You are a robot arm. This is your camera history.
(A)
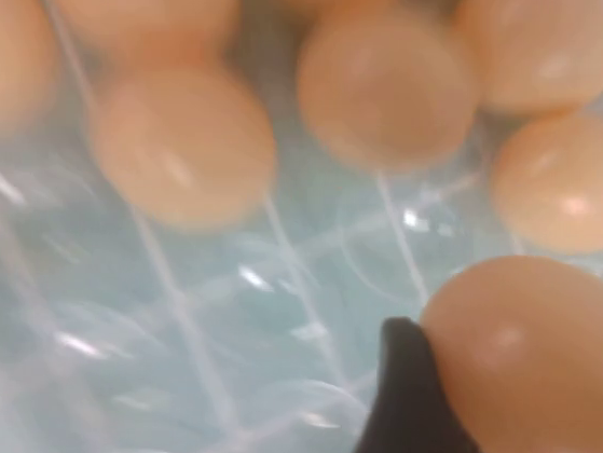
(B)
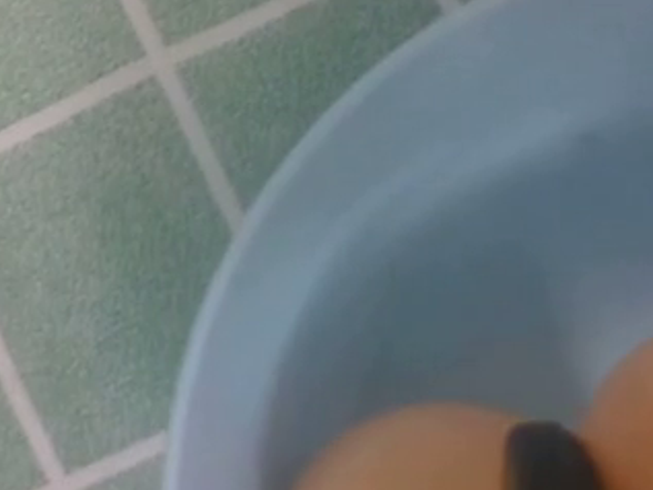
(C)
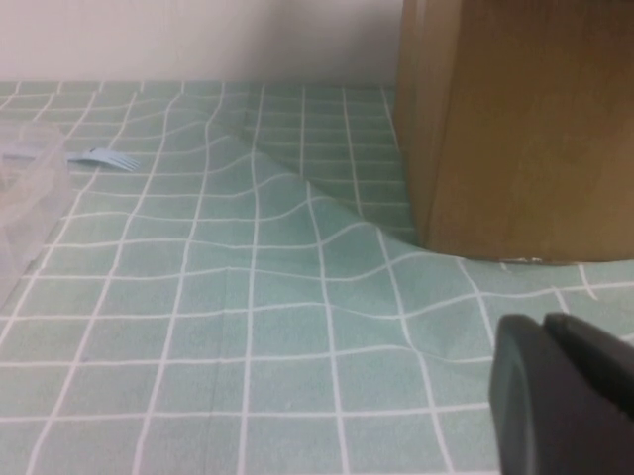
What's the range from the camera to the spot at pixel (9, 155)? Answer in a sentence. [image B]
Measured from the camera, the spot at pixel (9, 155) is 18.8 cm away.
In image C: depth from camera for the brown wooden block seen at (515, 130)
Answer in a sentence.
The camera sees the brown wooden block seen at (515, 130) at a depth of 36.3 cm.
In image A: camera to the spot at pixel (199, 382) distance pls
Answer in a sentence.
The spot at pixel (199, 382) appears at a camera distance of 21.3 cm.
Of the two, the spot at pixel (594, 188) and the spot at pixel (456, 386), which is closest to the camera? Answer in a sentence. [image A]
Checking the spot at pixel (594, 188) against the spot at pixel (456, 386), the one with less depth is the spot at pixel (456, 386).
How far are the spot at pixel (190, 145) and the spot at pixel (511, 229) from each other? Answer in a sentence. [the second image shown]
Going straight from the spot at pixel (190, 145) to the spot at pixel (511, 229) covers 4.9 cm.
